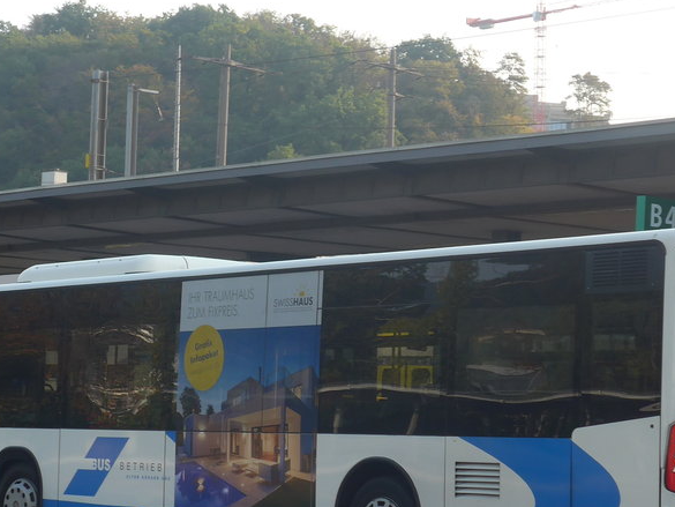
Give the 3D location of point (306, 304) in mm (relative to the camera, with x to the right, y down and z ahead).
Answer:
(-297, 484, 15206)

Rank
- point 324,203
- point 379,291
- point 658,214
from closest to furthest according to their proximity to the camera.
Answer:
point 379,291 < point 658,214 < point 324,203

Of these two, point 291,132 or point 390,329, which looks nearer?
point 390,329

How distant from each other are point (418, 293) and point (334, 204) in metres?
11.6

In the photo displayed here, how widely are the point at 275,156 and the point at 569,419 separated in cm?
6127

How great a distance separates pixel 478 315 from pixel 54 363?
19.7 feet

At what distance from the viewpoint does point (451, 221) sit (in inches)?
1070

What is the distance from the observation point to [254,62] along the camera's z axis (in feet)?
262

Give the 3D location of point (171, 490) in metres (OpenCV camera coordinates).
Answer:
(-1.69, 2.41, 16.25)

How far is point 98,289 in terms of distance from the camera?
57.2ft

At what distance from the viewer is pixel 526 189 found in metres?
22.9

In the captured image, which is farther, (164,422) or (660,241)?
(164,422)

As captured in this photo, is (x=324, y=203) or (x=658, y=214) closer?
(x=658, y=214)

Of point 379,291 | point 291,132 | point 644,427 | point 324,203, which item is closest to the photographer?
point 644,427

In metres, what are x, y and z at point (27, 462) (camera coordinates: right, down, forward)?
(-3.51, 2.36, 18.05)

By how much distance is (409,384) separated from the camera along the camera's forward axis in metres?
14.1

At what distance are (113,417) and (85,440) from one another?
0.55 metres

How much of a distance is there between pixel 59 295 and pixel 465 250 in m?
5.80

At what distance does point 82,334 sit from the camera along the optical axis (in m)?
17.4

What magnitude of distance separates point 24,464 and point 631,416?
27.1ft

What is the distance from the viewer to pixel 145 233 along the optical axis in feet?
102

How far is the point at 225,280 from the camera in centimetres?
1608

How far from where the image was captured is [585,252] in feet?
42.2
